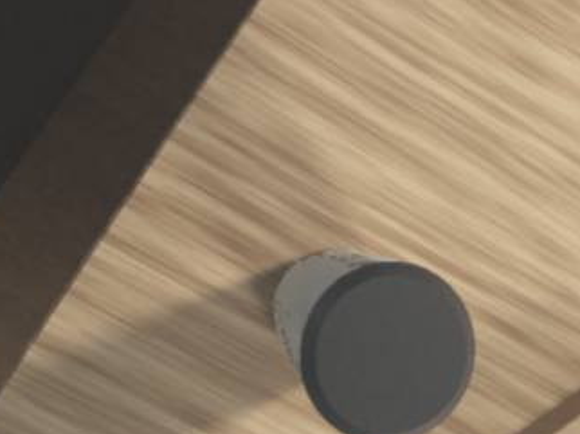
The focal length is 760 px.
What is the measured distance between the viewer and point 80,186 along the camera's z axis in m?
1.176

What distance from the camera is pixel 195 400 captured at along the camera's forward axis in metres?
0.352

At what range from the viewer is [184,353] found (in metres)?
0.352

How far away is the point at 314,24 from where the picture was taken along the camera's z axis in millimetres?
358

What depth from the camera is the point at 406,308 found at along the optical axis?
0.224m

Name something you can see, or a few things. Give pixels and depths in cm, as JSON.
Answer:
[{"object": "can", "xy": [375, 343], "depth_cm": 22.3}]
